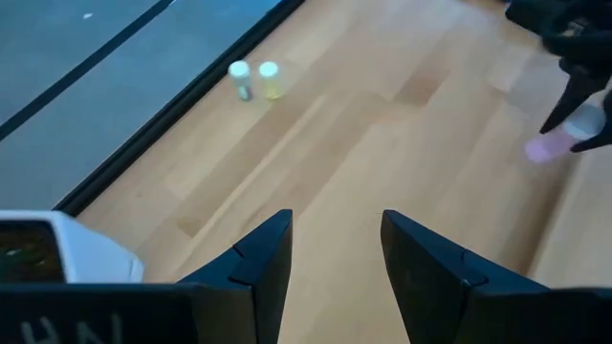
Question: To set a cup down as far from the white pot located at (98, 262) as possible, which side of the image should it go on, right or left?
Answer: Right

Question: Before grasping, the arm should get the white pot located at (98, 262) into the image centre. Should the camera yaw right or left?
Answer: Left

